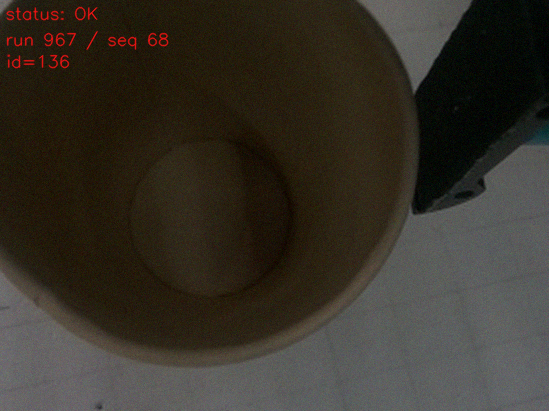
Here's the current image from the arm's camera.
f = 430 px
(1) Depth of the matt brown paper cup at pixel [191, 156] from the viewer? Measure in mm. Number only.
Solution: 145
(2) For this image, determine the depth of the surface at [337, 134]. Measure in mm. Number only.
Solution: 96
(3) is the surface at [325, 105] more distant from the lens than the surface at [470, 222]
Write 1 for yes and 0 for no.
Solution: 0
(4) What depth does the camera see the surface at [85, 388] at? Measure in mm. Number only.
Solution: 129
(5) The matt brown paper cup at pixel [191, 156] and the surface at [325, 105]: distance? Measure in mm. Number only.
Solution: 63
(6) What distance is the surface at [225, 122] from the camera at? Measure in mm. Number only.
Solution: 134
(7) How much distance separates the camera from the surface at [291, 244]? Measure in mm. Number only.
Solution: 133
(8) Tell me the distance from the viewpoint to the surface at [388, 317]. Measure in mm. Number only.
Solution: 144
